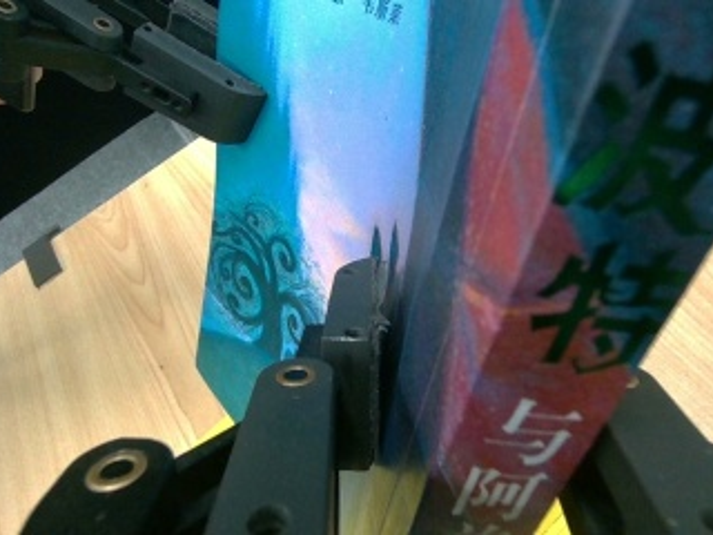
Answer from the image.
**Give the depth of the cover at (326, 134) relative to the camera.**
13.7 centimetres

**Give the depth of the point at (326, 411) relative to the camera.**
6.4 centimetres

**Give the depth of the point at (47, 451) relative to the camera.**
27.4 centimetres

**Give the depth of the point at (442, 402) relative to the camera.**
6.0 centimetres

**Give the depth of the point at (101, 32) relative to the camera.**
13.8 centimetres

